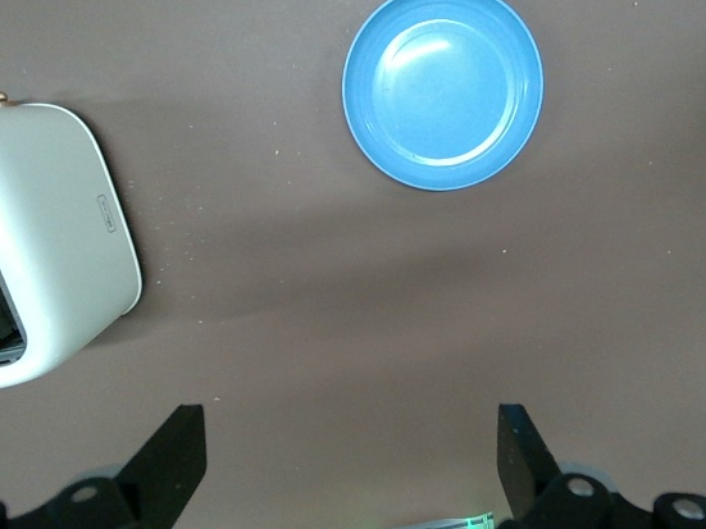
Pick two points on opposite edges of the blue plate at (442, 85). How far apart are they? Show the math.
Real size ≈ 19.9 cm
Opposite edges: (342, 87), (543, 87)
Size in the image = 543 − 342 = 201 px
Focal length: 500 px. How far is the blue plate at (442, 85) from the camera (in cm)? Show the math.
Distance = focal length × real size ÷ size in the image = 500 × 19.9 ÷ 201 = 49.5 cm
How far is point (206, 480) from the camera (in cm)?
61.5
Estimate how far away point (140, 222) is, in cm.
52.9
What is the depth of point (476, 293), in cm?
56.6
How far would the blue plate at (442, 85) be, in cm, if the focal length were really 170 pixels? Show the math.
Distance = focal length × real size ÷ size in the image = 170 × 19.9 ÷ 201 = 16.8 cm
